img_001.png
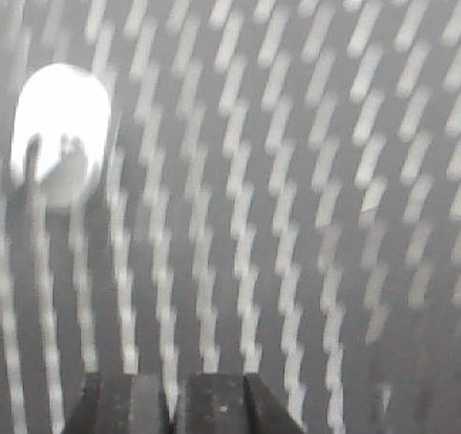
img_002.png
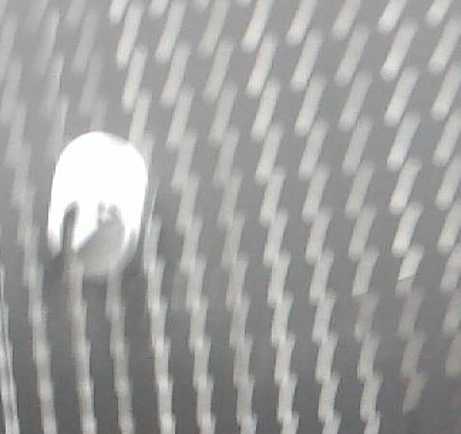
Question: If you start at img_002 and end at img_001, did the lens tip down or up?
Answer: down

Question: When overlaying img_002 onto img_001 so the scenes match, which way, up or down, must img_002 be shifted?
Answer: up

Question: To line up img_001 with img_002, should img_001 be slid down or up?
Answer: down

